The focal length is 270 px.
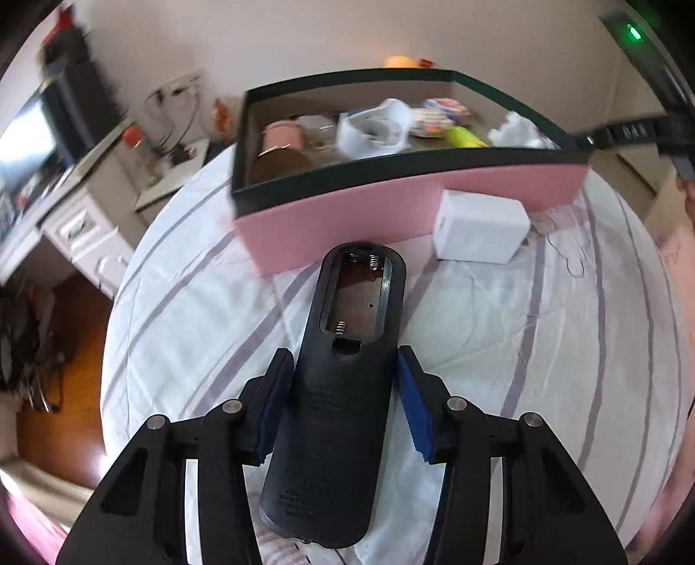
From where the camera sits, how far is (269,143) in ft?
0.511

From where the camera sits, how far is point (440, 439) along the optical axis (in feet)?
0.210

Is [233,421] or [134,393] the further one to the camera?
[134,393]

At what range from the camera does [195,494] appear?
8.2 centimetres

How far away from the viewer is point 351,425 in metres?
0.092

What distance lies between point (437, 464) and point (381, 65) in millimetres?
1388

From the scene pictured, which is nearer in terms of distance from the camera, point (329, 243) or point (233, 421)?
point (233, 421)

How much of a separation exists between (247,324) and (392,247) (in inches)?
3.62

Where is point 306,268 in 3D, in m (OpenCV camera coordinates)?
(-0.019, -0.010, 0.151)

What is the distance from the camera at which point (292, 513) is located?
0.071m

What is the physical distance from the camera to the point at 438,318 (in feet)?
0.416

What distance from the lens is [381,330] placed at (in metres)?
0.113

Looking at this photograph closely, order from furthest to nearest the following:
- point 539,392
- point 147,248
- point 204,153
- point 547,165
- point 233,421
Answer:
point 204,153, point 147,248, point 547,165, point 539,392, point 233,421

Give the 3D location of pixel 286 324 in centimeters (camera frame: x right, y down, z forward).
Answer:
(-2.7, 1.9, 13.2)

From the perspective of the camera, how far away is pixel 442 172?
0.123m

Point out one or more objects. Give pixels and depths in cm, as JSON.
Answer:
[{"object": "white charger", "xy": [478, 230], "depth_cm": 12.4}, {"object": "pink box", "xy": [348, 217], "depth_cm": 13.3}, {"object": "black remote", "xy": [335, 417], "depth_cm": 9.3}]

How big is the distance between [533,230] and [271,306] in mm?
184
